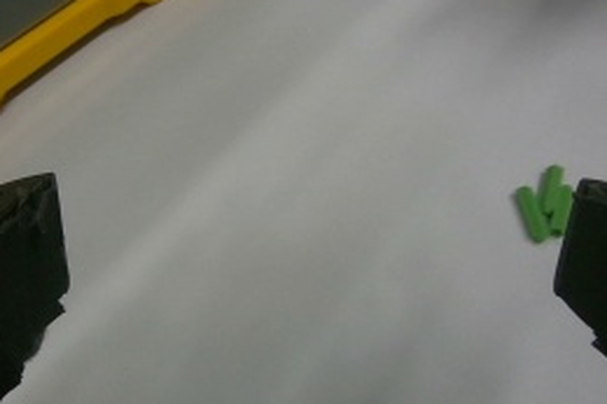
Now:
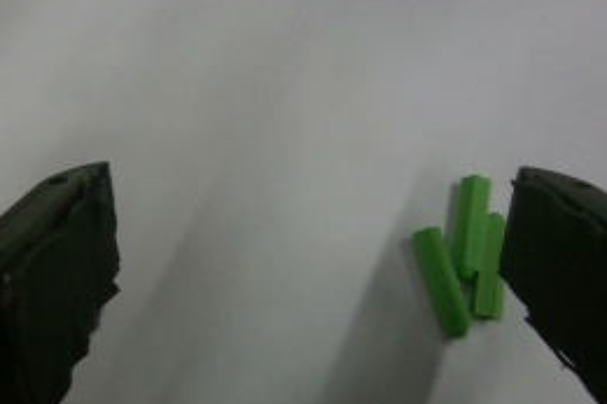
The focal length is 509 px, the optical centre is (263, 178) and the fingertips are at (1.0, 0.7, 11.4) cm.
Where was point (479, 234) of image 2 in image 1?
[555, 193]
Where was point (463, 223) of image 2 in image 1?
[545, 188]
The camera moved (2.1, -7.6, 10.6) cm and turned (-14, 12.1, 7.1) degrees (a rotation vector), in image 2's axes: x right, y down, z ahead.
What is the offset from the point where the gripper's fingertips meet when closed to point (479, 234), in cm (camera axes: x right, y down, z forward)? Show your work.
Match in image 1: (555, 193)
Lens distortion: small
Without the rotation = (555, 193) rotated by (14, -12.1, -7.1) degrees = (424, 43)
Parallax in y = 43 - 234 = -191 px
Pixels from centre = 43 - 178 = -135 px
Depth = (focal length × move down - pixels from centre × move ahead) / parallax = (509 × (-7.6) - (-135) × 10.6) / (-191) = (-3868.4 - (-1431)) / (-191) = -2437.4 / (-191) = 12.8 cm
Right of the camera = (x - centre x) × depth / focal length = (479 - 263) × 12.8 / 509 = 5.4 cm
Down from the camera = (y - centre y) × depth / focal length = (234 - 178) × 12.8 / 509 = 1.4 cm
From the fingertips = (right, down, depth) - fingertips = (5.4, 1.4, 12.8) - (1.0, 0.7, 11.4) = (4.4, 0.7, 1.4) cm
Between the fingers? maybe
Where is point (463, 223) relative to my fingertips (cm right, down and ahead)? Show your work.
Match in image 1: (545, 188)
Lens distortion: small
Without the rotation = (545, 188) rotated by (14, -12.1, -7.1) degrees = (415, 39)
Parallax in y = 39 - 223 = -184 px
Pixels from centre = 39 - 178 = -139 px
Depth = (focal length × move down - pixels from centre × move ahead) / parallax = (509 × (-7.6) - (-139) × 10.6) / (-184) = (-3868.4 - (-1473.4)) / (-184) = -2395 / (-184) = 13.0 cm
Right of the camera = (x - centre x) × depth / focal length = (463 - 263) × 13.0 / 509 = 5.1 cm
Down from the camera = (y - centre y) × depth / focal length = (223 - 178) × 13.0 / 509 = 1.1 cm
From the fingertips = (right, down, depth) - fingertips = (5.1, 1.1, 13.0) - (1.0, 0.7, 11.4) = (4.1, 0.4, 1.6) cm
Between the fingers? maybe
